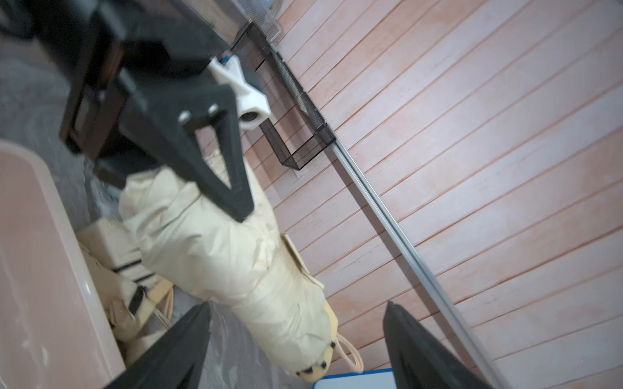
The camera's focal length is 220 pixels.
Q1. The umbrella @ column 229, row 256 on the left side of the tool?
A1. yes

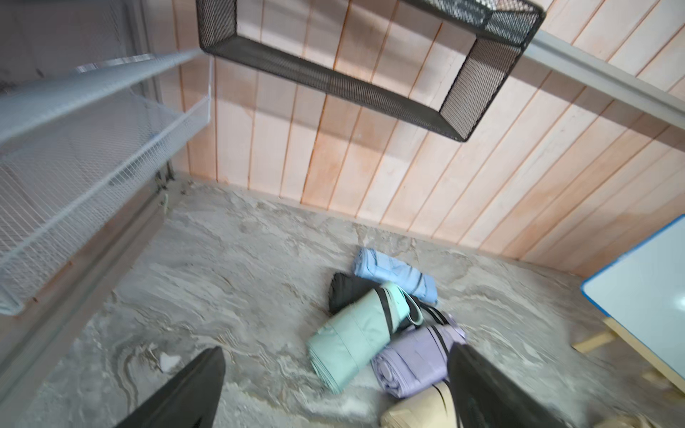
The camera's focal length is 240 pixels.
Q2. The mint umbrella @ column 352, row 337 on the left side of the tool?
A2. no

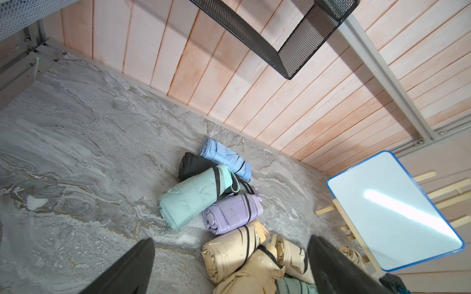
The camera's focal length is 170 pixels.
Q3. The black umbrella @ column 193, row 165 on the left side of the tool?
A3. yes

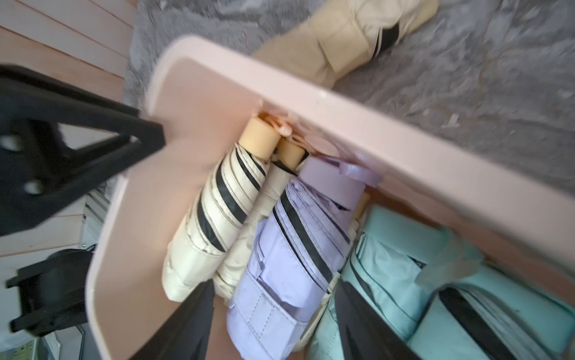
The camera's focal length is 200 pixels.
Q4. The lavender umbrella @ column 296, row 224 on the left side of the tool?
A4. no

